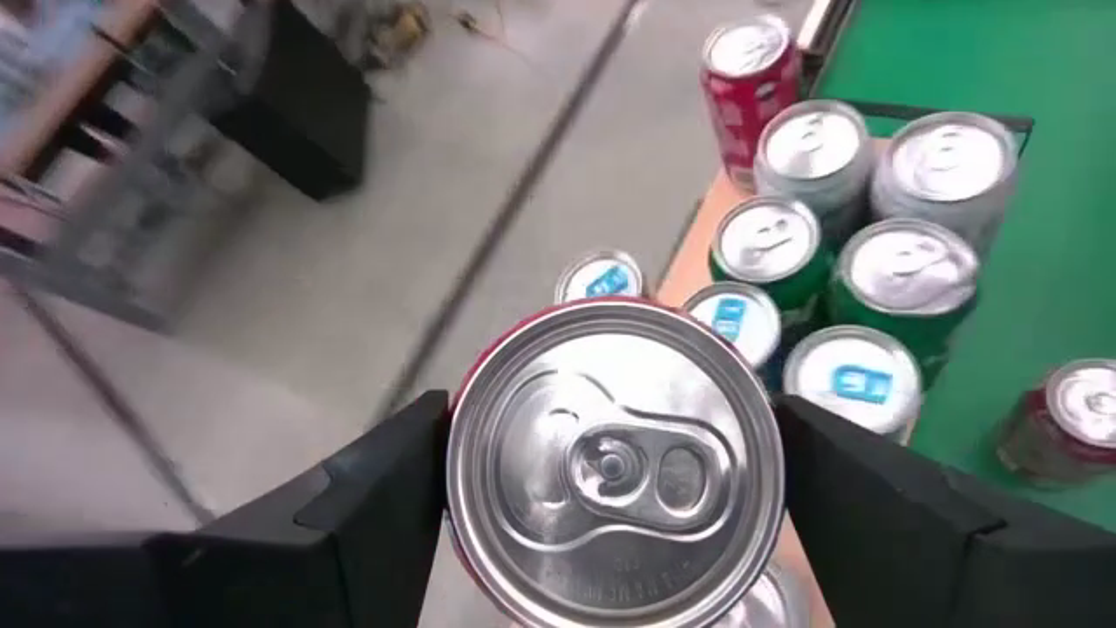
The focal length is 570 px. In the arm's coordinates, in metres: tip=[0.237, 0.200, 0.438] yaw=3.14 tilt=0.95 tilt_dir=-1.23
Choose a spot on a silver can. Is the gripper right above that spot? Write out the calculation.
Silver can: pixel (850, 372)
Going straight down, the gripper lands at: (615, 417)
Offset right in the picture: about 0.053 m
Offset up in the picture: about 0.066 m
Picture right, in the arm's axes = (cos(yaw), sin(yaw)) = (cos(3.14), sin(3.14)) = (-1.000, 0.002)
Picture up, in the arm's axes = (-sin(yaw), cos(yaw)) = (-0.002, -1.000)
Move = offset right * picture right + offset up * picture up = 0.053 * (-1.000, 0.002) + 0.066 * (-0.002, -1.000) = (-0.053, -0.066) m
Goal = tip + move = (0.237, 0.200) + (-0.053, -0.066) = (0.184, 0.134) m
Length of the move = sqrt((-0.053)^2 + (-0.066)^2) = 0.085 m
Lined up (within 0.02 m)? 0.085 >= 0.02, so no
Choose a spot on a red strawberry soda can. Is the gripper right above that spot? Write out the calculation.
Red strawberry soda can: pixel (750, 54)
Going straight down, the gripper lands at: (615, 417)
Offset right in the picture: about 0.048 m
Offset up in the picture: about 0.286 m
Picture right, in the arm's axes = (cos(yaw), sin(yaw)) = (cos(3.14), sin(3.14)) = (-1.000, 0.002)
Picture up, in the arm's axes = (-sin(yaw), cos(yaw)) = (-0.002, -1.000)
Move = offset right * picture right + offset up * picture up = 0.048 * (-1.000, 0.002) + 0.286 * (-0.002, -1.000) = (-0.049, -0.286) m
Goal = tip + move = (0.237, 0.200) + (-0.049, -0.286) = (0.188, -0.086) m
Length of the move = sqrt((-0.049)^2 + (-0.286)^2) = 0.290 m
Lined up (within 0.02 m)? 0.290 >= 0.02, so no
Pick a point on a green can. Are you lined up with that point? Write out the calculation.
Green can: pixel (909, 267)
Going straight down, the gripper lands at: (615, 417)
Offset right in the picture: about 0.090 m
Offset up in the picture: about 0.115 m
Picture right, in the arm's axes = (cos(yaw), sin(yaw)) = (cos(3.14), sin(3.14)) = (-1.000, 0.002)
Picture up, in the arm's axes = (-sin(yaw), cos(yaw)) = (-0.002, -1.000)
Move = offset right * picture right + offset up * picture up = 0.090 * (-1.000, 0.002) + 0.115 * (-0.002, -1.000) = (-0.090, -0.115) m
Goal = tip + move = (0.237, 0.200) + (-0.090, -0.115) = (0.147, 0.085) m
Length of the move = sqrt((-0.090)^2 + (-0.115)^2) = 0.146 m
Lined up (within 0.02 m)? 0.146 >= 0.02, so no
